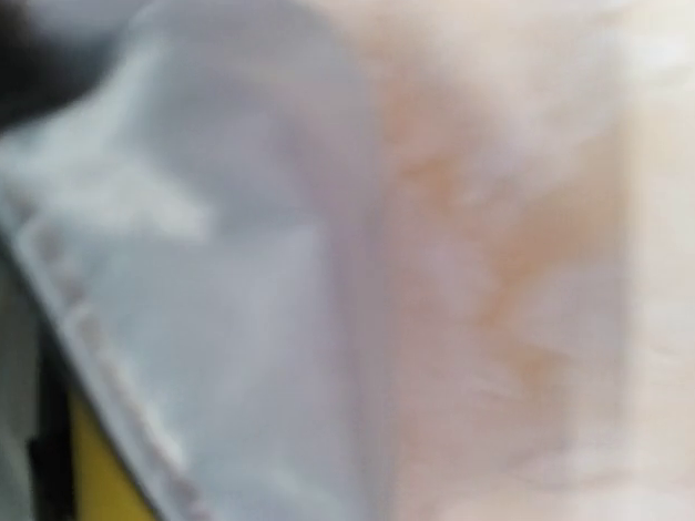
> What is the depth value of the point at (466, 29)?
127 mm
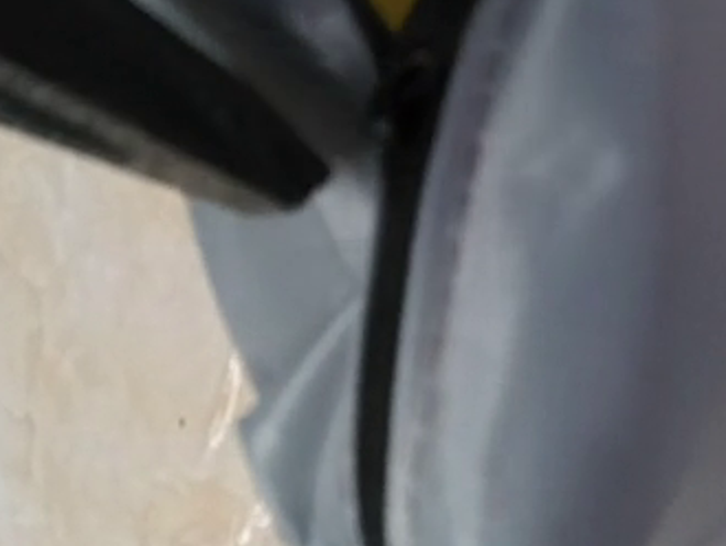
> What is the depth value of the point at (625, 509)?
88 mm
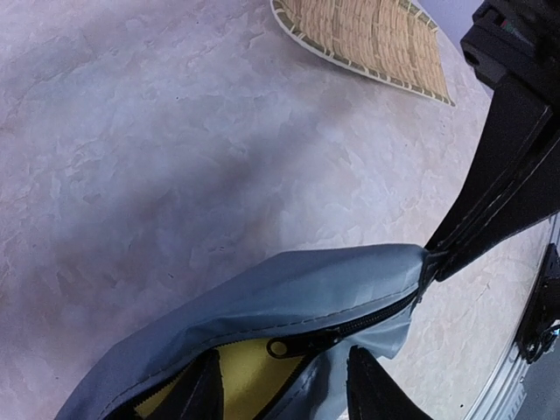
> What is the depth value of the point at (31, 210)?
152 mm
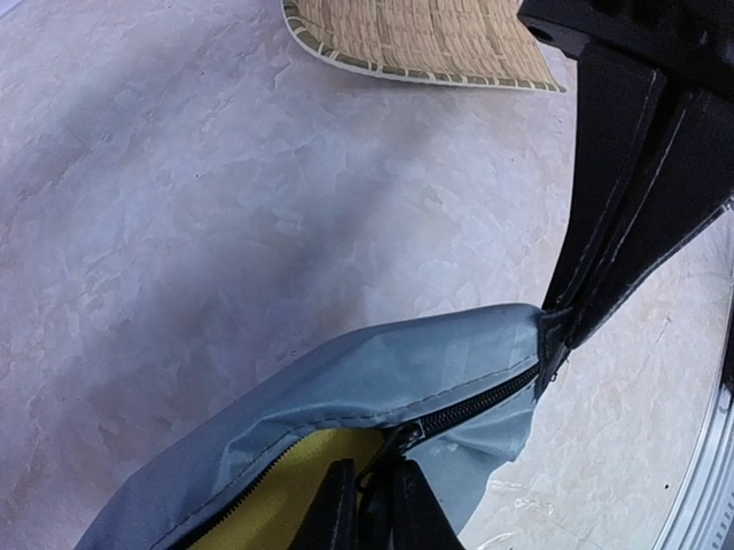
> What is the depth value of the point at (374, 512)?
80 mm
